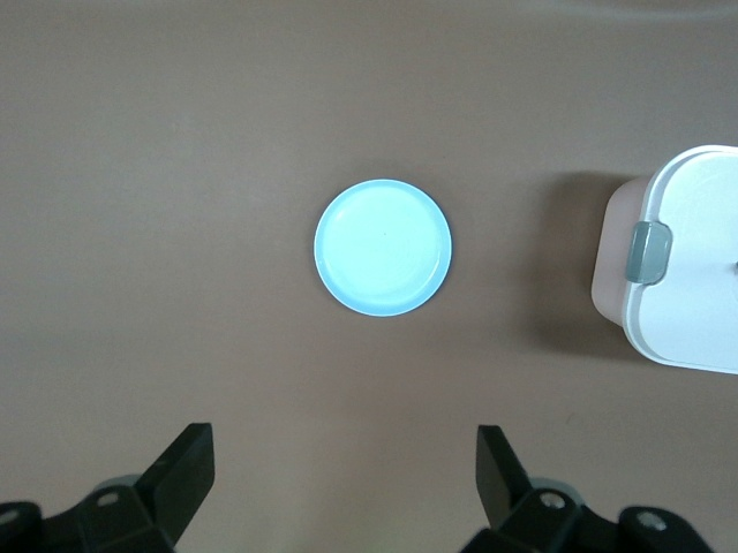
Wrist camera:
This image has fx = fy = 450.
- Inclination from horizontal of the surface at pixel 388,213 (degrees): 3
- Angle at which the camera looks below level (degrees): 83
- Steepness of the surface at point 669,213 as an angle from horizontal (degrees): 1
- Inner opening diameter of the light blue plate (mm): 167
